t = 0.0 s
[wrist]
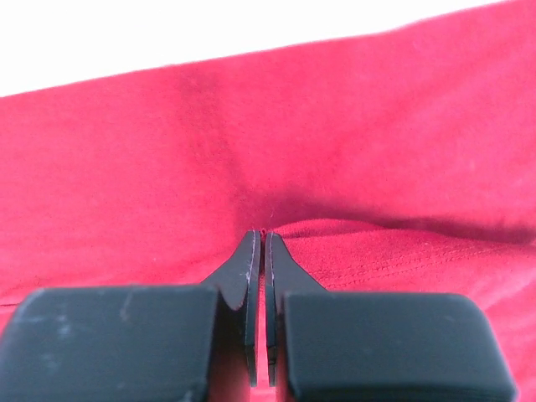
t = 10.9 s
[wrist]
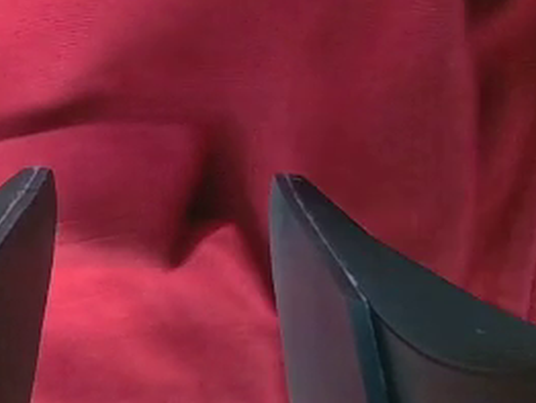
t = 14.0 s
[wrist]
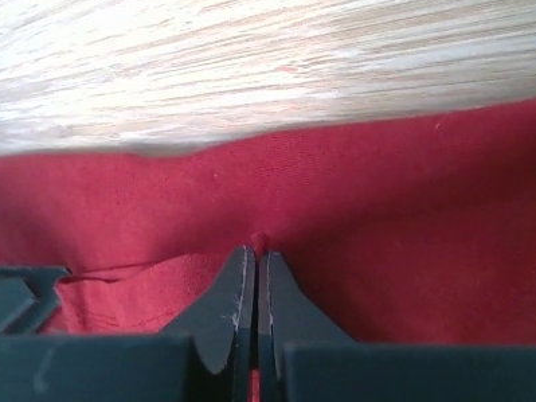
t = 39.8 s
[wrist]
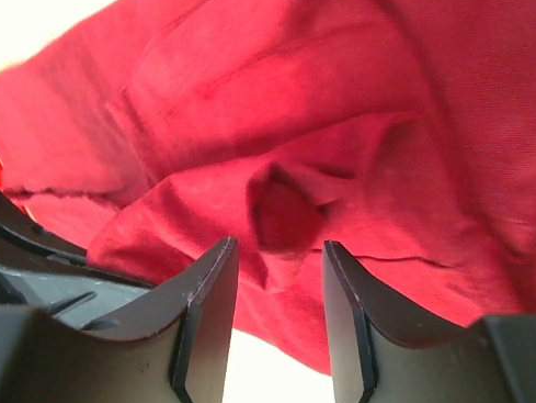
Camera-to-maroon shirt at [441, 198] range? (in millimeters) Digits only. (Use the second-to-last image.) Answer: 129
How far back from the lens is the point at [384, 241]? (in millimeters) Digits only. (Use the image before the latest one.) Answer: 143
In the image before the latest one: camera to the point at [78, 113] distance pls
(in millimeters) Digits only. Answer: 244
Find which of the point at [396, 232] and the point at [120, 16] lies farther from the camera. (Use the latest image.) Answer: point at [120, 16]
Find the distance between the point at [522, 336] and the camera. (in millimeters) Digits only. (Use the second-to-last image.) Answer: 120
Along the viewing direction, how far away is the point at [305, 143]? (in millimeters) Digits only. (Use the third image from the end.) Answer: 145
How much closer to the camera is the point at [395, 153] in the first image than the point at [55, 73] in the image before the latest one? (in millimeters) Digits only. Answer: 68
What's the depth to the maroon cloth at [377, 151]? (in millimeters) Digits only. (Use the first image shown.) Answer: 182
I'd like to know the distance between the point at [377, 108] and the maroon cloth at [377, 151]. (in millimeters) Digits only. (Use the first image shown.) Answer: 24
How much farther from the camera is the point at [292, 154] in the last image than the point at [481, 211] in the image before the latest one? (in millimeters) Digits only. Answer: 48
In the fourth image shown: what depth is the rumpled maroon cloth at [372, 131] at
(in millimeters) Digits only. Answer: 146
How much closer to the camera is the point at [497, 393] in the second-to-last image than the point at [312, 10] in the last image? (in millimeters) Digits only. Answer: 107
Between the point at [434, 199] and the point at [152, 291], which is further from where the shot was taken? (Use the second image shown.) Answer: point at [152, 291]
